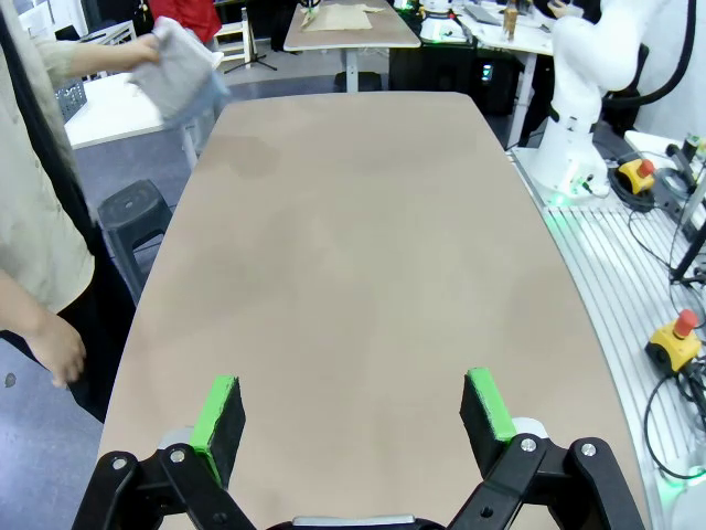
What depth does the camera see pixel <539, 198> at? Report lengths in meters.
0.83 m.
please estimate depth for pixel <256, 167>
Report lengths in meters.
0.70 m.
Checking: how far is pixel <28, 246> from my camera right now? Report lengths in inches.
18 in.
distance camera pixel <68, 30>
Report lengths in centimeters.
278 cm.
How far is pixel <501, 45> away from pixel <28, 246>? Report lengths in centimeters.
189 cm.
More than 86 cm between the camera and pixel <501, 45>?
Yes.
